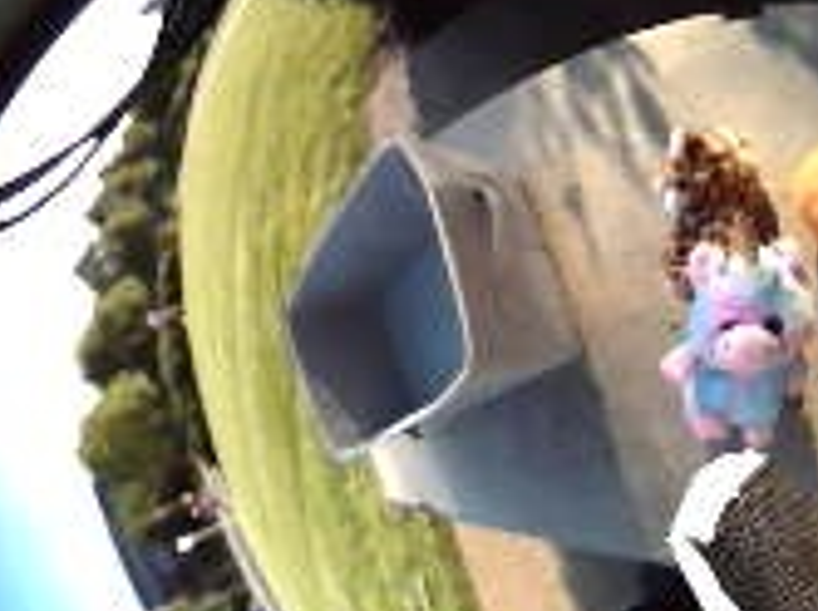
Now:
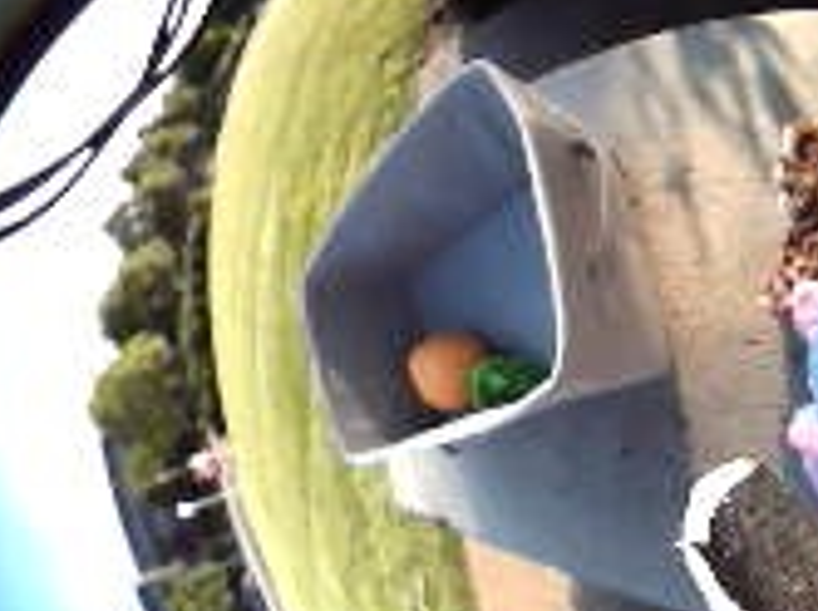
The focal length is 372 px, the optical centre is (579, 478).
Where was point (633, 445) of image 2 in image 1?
[562, 418]
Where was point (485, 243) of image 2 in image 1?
[431, 265]
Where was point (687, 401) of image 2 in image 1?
[598, 376]
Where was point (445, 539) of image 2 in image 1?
[439, 536]
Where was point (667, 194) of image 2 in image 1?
[563, 210]
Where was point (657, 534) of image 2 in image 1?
[598, 492]
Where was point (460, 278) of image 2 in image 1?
[415, 296]
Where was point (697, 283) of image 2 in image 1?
[592, 280]
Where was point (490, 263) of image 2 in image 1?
[437, 281]
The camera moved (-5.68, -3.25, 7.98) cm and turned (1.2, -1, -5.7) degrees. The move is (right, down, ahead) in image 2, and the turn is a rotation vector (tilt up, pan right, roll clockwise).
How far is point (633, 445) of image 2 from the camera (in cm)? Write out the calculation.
Same point in image 1: (562, 418)
Lens distortion: small
With the camera's turn undone = (562, 418) rotated by (-1.2, 1, 5.7) degrees = (574, 425)
Parallax in x = 574 - 633 = -59 px
Pixels from centre = 574 - 579 = -5 px
Depth = (focal length * move right - pixels from centre * move ahead) / parallax = (372 * (-5.68) - (-5) * 7.98) / (-59) = (-2112.96 - (-39.9)) / (-59) = -2073.06 / (-59) = 35.1 cm
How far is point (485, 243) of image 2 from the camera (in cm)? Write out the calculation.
Same point in image 1: (431, 265)
Lens distortion: too large to triangulate
Depth by eye: about 36.5 cm
